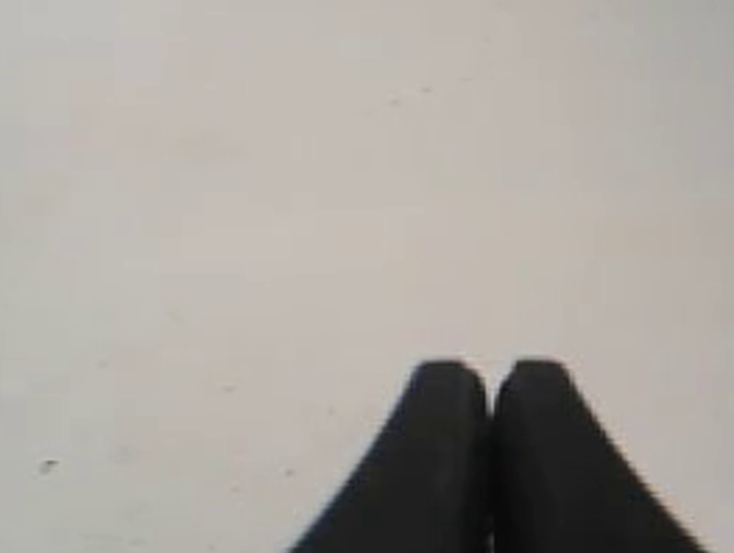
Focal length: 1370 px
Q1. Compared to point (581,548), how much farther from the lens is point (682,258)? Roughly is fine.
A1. by 337 mm

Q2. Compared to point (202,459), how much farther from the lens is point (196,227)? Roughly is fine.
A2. by 79 mm

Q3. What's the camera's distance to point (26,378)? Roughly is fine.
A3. Approximately 410 mm.

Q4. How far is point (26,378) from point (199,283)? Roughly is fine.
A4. approx 58 mm

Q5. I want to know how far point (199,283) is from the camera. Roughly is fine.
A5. 435 mm.

